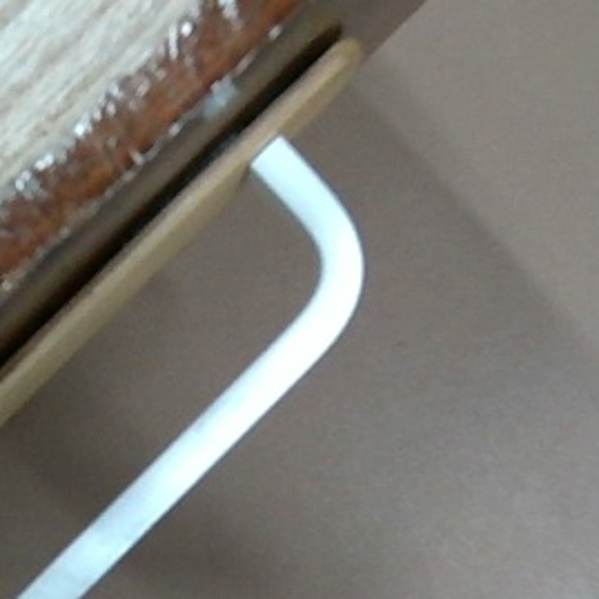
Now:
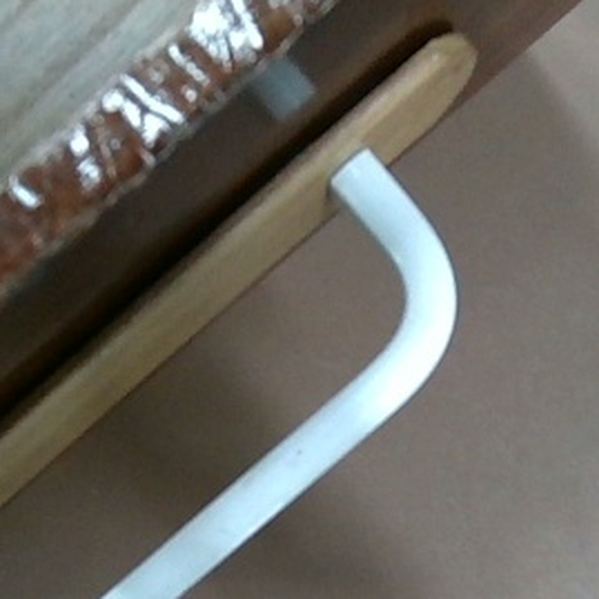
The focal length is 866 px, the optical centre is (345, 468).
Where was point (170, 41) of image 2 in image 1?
moved
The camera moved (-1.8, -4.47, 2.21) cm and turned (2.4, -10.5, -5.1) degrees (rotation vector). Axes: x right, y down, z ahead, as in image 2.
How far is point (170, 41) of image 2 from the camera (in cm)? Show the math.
In image 1: it moved, so can't triangulate
Depth by eye ≈ 9.4 cm
